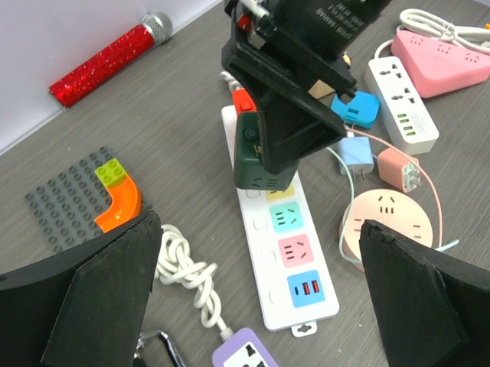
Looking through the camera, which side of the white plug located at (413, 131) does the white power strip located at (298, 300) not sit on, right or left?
right
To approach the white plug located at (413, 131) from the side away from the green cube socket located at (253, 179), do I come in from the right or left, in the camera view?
right
